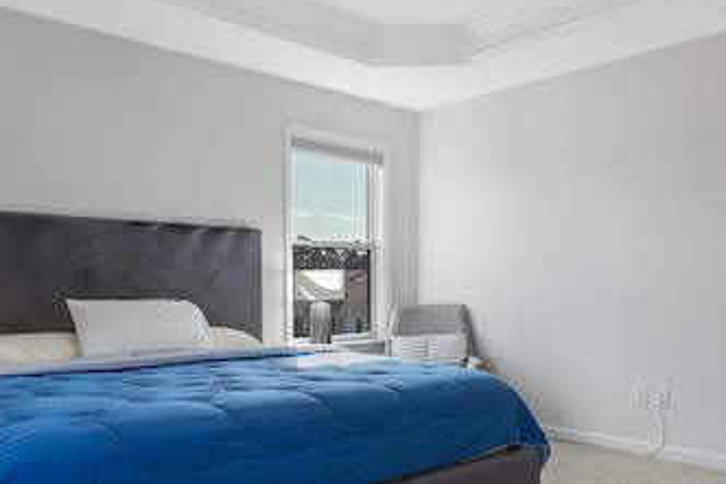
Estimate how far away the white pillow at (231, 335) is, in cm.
391.4
